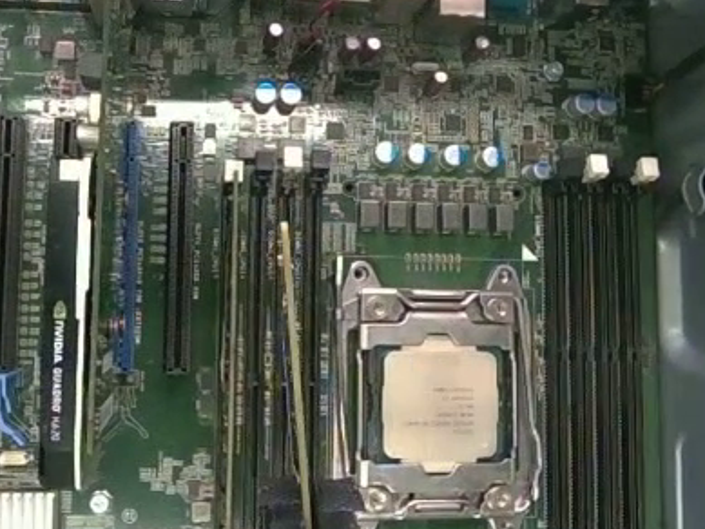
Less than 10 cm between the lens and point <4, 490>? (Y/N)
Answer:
N
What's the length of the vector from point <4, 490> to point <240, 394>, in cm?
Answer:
8.8 cm
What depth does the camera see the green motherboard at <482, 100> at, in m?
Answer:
0.285 m
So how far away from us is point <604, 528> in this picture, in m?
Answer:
0.284 m
